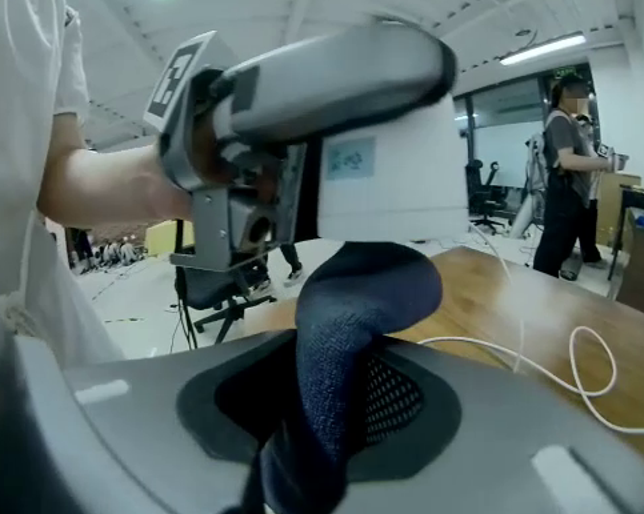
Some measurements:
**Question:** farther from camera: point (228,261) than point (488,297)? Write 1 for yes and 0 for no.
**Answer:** 0

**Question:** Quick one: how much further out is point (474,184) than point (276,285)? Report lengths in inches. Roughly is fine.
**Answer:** 20 inches

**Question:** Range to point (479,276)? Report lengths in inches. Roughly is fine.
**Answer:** 14 inches

